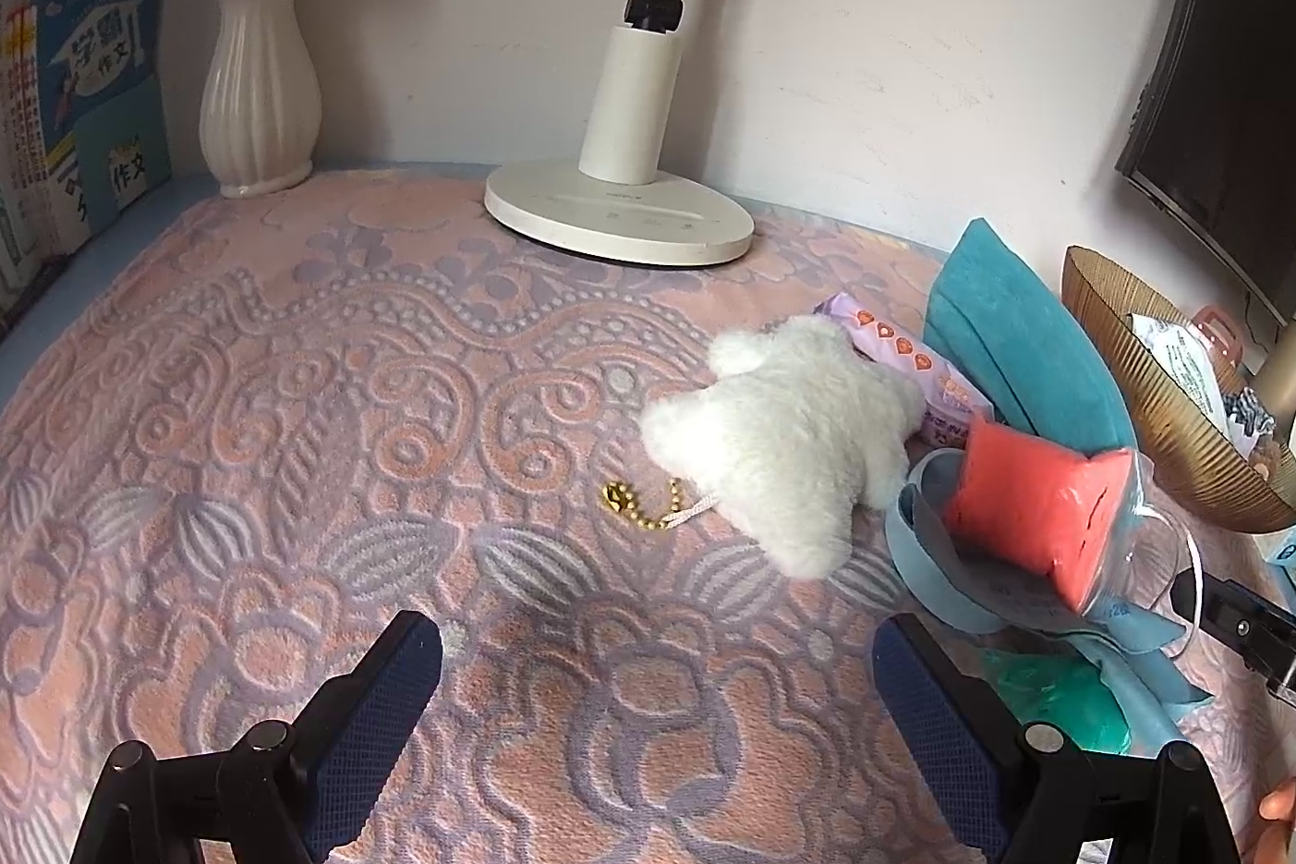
Question: Scanning the image like a line of English text, which would you come to first, the white plush star or the red packet at (1037, 504)?
A) the red packet
B) the white plush star
Answer: B

Question: Turn the photo upside down with a half-turn. Is the red packet at (1037, 504) then to the left or right of the white plush star?
A) left
B) right
Answer: A

Question: Would the NumPy slice img[:, img.shape[1] // 2:] include the teal drawstring pouch?
A) yes
B) no
Answer: A

Question: Taking the top-left corner as the origin, which would have the maximum y pixel coordinate, the red packet at (1037, 504) or the teal drawstring pouch?
A) the red packet
B) the teal drawstring pouch
Answer: A

Question: If a horizontal line swept up the image from its bottom edge, which would it touch first, the red packet at (1037, 504) or the teal drawstring pouch?
A) the red packet
B) the teal drawstring pouch
Answer: A

Question: Would the pink wrapper mostly fit inside a crop of the image's right half?
A) yes
B) no
Answer: A

